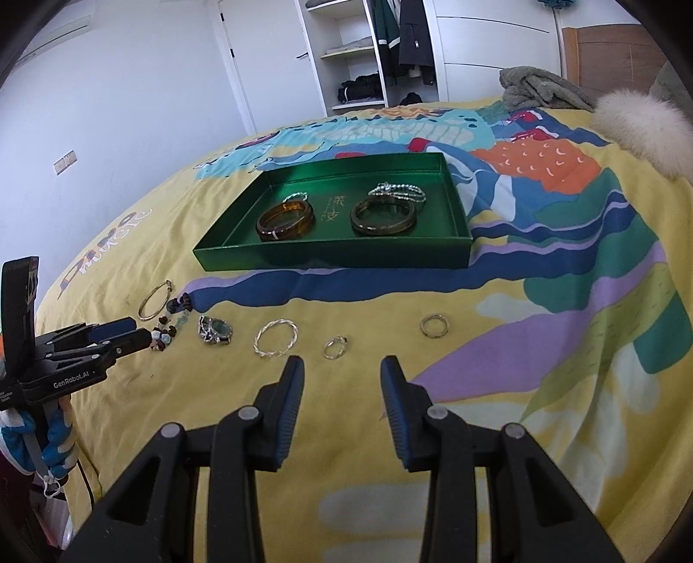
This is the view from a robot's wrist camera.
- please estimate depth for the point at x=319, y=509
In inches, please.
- approx. 4.3 inches
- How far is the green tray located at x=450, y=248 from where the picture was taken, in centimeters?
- approx. 21.4 centimeters
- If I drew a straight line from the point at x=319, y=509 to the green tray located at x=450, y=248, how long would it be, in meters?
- approx. 0.215 meters
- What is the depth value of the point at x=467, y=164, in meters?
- approx. 0.338 meters
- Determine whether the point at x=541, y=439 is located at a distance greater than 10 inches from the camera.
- no
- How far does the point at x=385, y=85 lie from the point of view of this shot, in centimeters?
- approx. 127.5 centimeters
